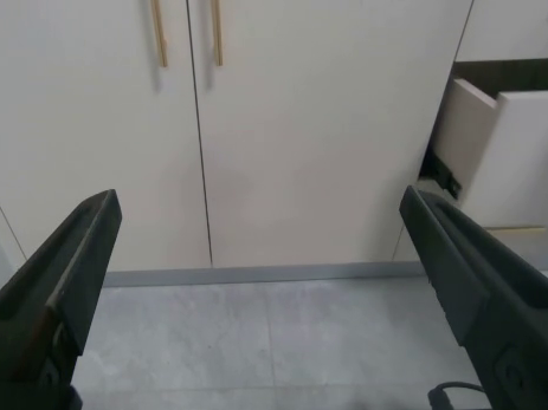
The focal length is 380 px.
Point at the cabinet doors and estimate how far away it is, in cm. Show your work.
Position in the image: (212, 118)
Opposite edges: (200, 132), (429, 132)
Size in pixels = 429 - 200 = 229 px
True size: about 40.9 cm
Distance from the camera = focal length * true size / size in pixels = 380 * 40.9 / 229 = 67.9 cm
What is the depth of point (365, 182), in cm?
74.8
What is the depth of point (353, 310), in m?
0.91
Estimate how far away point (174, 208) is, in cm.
77.0
